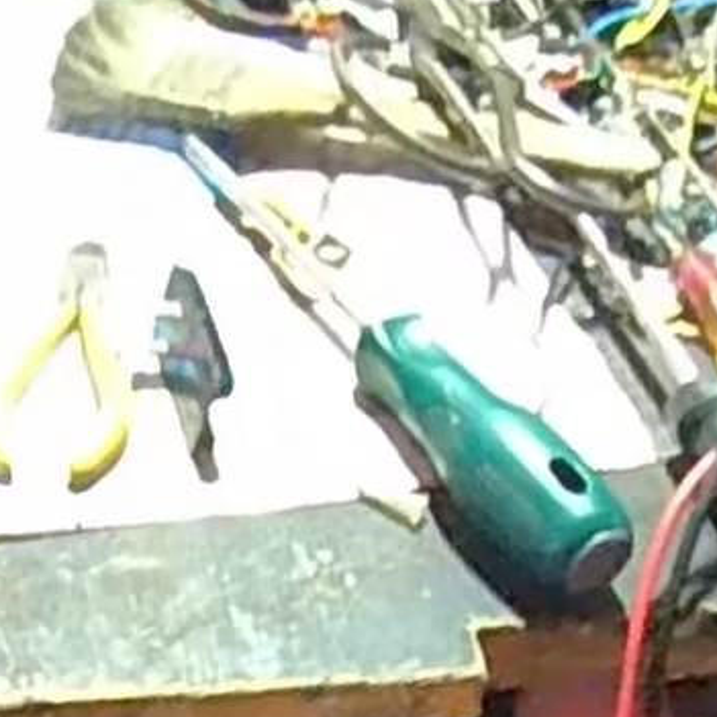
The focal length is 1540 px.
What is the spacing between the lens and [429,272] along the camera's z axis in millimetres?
470

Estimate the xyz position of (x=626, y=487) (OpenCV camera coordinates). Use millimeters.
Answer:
(69, 34, 414)

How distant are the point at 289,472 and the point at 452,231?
0.124 m

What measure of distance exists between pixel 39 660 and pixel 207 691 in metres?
0.038

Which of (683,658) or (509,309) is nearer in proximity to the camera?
(509,309)

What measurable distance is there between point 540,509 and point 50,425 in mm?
123

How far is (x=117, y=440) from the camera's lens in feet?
1.253

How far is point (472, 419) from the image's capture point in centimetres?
37.8

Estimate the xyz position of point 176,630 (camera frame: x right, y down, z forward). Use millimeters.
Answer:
(-41, 62, 344)

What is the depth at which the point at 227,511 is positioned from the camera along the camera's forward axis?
379mm

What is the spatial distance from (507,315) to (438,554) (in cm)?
10.3

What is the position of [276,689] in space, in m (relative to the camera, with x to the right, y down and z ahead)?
(-0.018, 0.073, 0.338)

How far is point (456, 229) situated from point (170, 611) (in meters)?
0.182

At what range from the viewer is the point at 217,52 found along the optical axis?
20.33 inches

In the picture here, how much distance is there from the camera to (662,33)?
56.8cm

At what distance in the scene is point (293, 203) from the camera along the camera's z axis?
1.597 feet

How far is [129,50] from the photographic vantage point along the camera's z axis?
0.503 metres

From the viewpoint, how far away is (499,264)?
0.473 meters

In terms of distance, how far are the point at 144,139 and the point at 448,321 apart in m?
0.121
